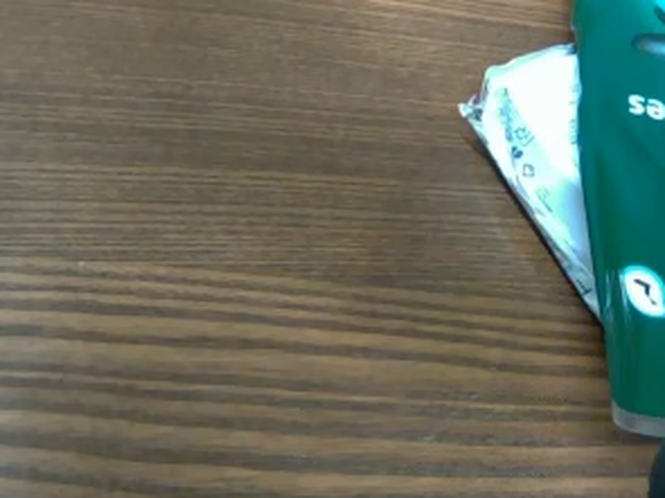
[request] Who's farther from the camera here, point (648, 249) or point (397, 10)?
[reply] Point (397, 10).
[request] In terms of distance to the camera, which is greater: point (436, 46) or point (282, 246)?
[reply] Point (436, 46).
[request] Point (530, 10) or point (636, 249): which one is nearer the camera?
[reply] Point (636, 249).
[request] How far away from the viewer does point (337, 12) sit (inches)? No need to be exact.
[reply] 11 in.
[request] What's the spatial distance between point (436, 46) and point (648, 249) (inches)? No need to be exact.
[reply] 5 in.
